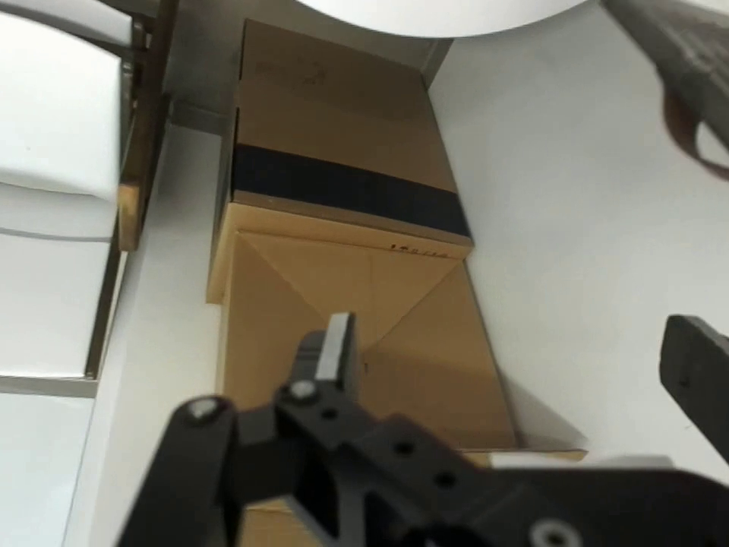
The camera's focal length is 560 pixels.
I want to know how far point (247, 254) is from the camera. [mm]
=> Approximately 1110 mm.
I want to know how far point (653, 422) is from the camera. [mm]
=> Approximately 735 mm.
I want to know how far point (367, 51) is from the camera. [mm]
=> Approximately 1629 mm.
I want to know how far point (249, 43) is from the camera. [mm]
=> Approximately 1461 mm.
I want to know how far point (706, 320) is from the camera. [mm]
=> Approximately 679 mm.
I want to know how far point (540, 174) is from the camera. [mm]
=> Approximately 1058 mm.
